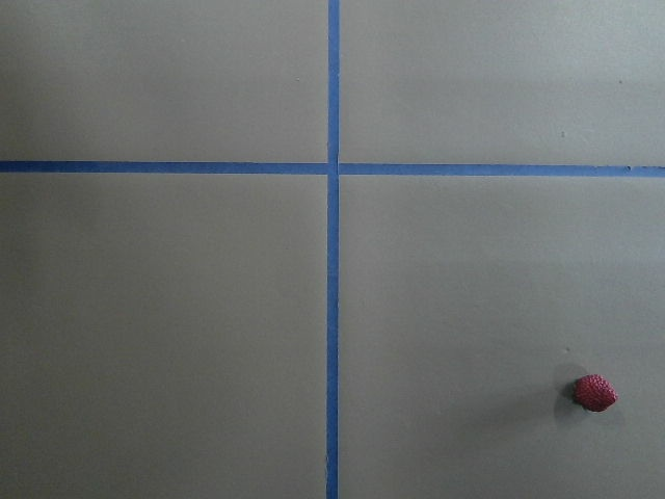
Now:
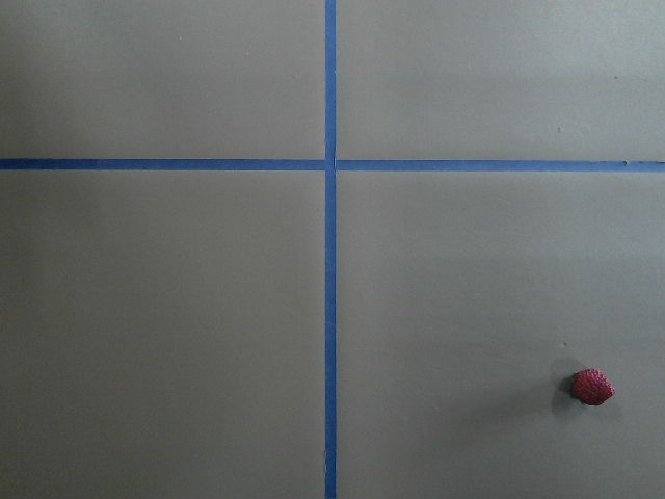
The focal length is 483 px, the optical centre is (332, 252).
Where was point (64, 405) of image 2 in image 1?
[65, 409]
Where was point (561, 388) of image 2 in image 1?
[564, 393]
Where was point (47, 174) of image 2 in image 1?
[47, 176]
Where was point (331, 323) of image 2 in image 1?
[334, 328]
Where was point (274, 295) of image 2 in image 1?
[276, 299]
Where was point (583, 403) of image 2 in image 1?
[586, 409]
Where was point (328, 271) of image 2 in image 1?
[331, 276]
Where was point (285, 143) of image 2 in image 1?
[287, 147]
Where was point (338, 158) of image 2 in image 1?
[341, 162]
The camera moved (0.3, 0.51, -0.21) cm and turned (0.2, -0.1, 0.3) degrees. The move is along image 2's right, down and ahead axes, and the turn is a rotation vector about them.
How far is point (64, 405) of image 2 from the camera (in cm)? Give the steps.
In image 1: (65, 409)
Lens distortion: small
With the camera's turn undone = (65, 409) rotated by (-0.2, 0.1, -0.3) degrees = (67, 412)
Disparity in y = 412 - 405 = 7 px, too small to triangulate
Depth: about 41.4 cm
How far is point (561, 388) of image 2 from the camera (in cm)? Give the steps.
In image 1: (564, 393)
Lens distortion: small
With the camera's turn undone = (564, 393) rotated by (-0.2, 0.1, -0.3) degrees = (566, 394)
Disparity in y = 394 - 388 = 6 px, too small to triangulate
Depth: about 42.3 cm
